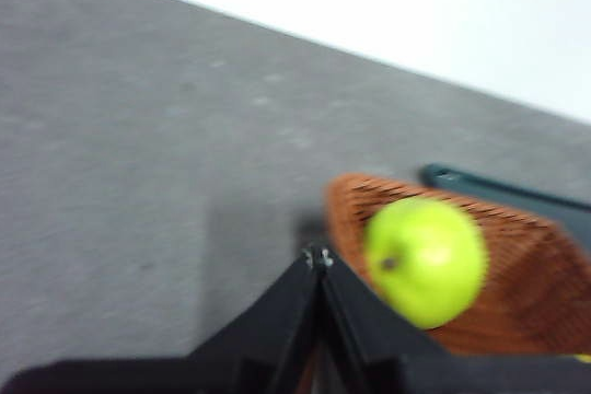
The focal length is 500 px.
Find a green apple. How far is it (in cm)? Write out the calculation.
Location: (426, 254)
Opposite edges: (399, 200), (456, 315)
Size in pixels = √((456 - 399)² + (315 - 200)²) = 128 px
Real size ≈ 7.0 cm
Depth = focal length · real size / size in pixels = 500 · 7.0 / 128 = 27.3 cm
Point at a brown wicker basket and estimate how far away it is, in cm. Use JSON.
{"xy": [545, 302], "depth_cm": 34.7}
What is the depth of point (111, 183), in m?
0.337
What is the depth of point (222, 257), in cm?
31.4
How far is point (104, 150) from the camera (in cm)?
36.4
